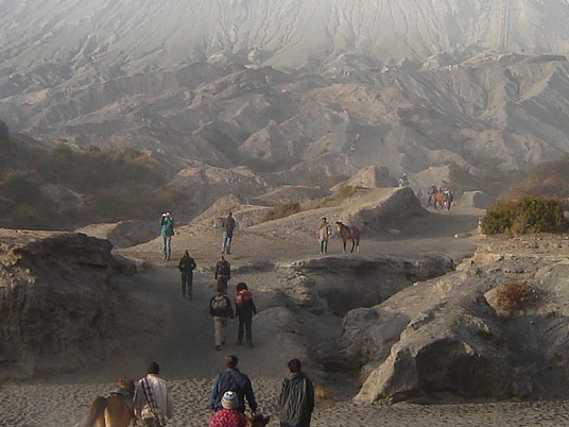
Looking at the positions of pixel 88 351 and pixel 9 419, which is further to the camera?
pixel 88 351

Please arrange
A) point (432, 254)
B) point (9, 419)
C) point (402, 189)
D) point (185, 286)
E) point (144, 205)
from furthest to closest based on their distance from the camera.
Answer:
point (144, 205)
point (402, 189)
point (432, 254)
point (185, 286)
point (9, 419)

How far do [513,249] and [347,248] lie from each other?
9.90 meters

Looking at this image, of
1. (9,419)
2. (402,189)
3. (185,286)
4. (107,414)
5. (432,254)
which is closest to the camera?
(107,414)

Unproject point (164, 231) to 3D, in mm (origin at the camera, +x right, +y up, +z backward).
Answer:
(-3605, -515, -30535)

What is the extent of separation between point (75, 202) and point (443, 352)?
126 ft

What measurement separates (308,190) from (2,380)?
41900mm

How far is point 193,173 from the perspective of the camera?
66574mm

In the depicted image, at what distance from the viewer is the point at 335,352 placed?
850 inches

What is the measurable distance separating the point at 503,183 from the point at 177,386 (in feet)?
193

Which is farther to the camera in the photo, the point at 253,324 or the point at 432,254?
the point at 432,254

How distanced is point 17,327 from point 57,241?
247cm

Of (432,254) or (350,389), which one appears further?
(432,254)

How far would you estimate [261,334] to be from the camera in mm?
22353

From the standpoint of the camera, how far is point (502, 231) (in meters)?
28.9

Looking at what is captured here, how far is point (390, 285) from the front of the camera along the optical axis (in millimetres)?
27881

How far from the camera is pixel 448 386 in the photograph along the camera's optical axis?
61.0 ft

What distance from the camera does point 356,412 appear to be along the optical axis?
57.2ft

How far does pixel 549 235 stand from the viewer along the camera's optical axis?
83.6ft

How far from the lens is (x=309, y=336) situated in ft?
74.6

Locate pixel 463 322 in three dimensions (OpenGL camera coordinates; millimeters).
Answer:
(3514, -2134, -19446)

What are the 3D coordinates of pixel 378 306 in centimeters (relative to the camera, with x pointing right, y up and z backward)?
(224, -219, -2360)

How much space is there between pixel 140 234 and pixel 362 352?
69.2 feet
